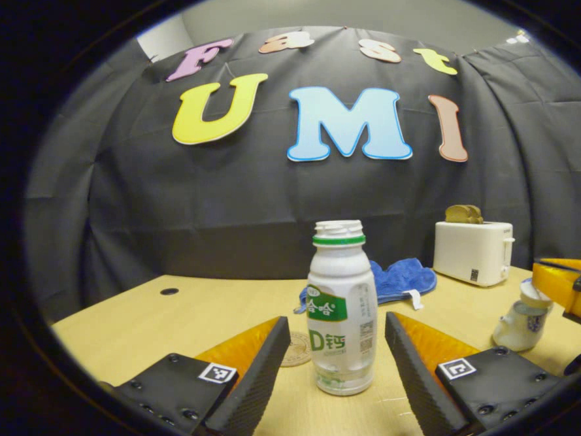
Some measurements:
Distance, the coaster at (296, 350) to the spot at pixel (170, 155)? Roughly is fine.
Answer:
0.74 m
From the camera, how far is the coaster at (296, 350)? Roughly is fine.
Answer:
0.26 m
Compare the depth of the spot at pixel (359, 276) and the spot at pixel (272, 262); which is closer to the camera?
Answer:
The spot at pixel (359, 276)
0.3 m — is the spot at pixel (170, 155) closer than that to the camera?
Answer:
Nope
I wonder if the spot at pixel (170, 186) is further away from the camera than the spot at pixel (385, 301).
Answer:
Yep
